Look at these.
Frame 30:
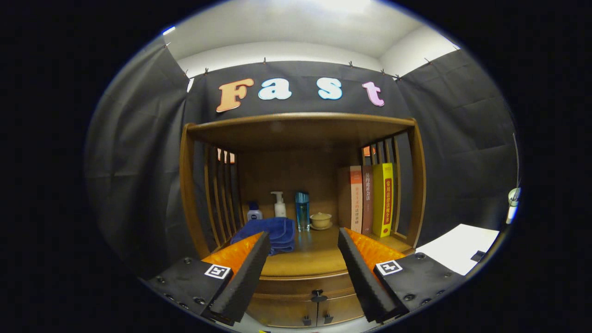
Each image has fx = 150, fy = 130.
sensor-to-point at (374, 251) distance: 3.4 inches.
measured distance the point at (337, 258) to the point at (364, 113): 45.8 inches.
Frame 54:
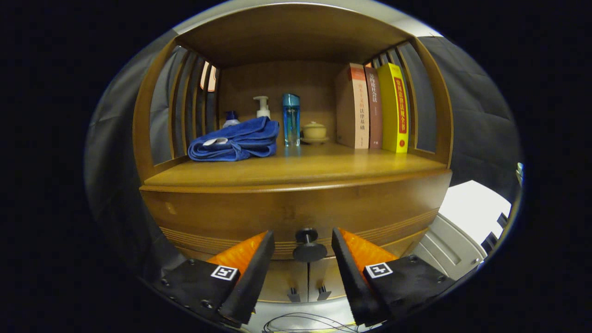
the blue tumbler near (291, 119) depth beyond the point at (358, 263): 14.1 inches.
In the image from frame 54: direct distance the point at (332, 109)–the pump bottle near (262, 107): 9.5 inches.
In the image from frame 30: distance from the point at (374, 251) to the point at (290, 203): 21.8 inches.
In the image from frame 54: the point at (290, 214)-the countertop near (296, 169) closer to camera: The point at (290, 214).
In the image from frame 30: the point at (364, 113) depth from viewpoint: 41.6 inches.
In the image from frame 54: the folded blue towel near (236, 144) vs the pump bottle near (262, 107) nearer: The folded blue towel.
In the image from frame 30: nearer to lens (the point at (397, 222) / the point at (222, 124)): The point at (222, 124).
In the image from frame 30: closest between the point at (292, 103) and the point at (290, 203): The point at (290, 203).
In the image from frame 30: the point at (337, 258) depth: 13.2 inches.
